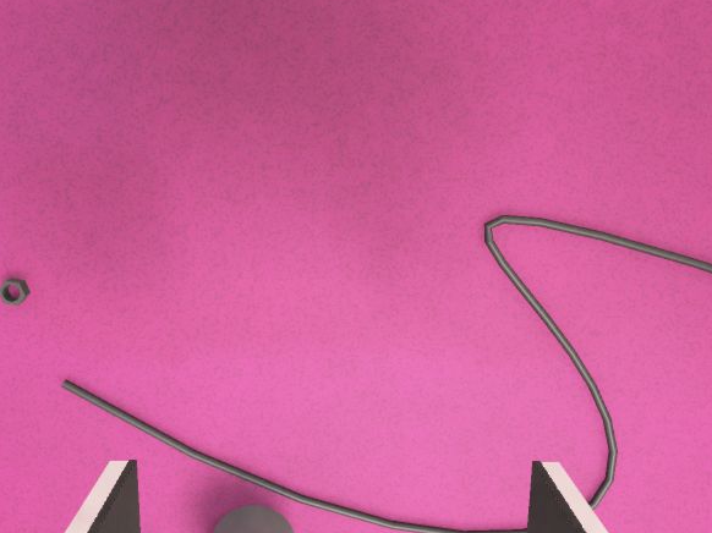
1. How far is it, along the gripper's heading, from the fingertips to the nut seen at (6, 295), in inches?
Roughly 3.7in
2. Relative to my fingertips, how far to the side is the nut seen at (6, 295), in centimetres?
13.1cm left
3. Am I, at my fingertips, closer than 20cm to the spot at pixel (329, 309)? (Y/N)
Y
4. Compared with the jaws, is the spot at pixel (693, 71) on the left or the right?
Right
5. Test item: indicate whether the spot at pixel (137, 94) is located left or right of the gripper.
Left
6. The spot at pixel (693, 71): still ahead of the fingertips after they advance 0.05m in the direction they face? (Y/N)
Y
